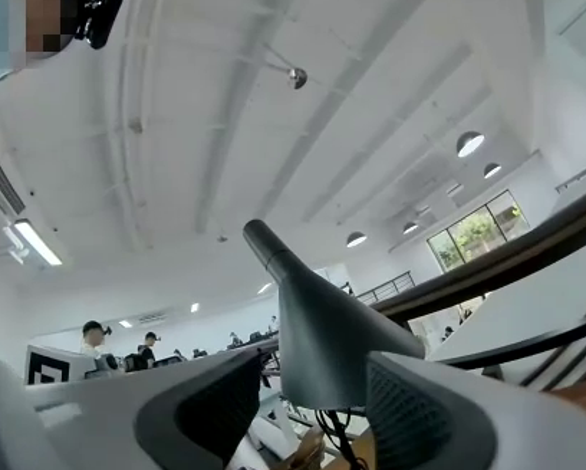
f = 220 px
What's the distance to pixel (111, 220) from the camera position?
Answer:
3.63 m.
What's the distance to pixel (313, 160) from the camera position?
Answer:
4.44 m.
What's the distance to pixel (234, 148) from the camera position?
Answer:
3.58 m.
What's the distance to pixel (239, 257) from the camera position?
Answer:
5.60 m.
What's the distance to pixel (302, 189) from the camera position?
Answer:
5.20 m.
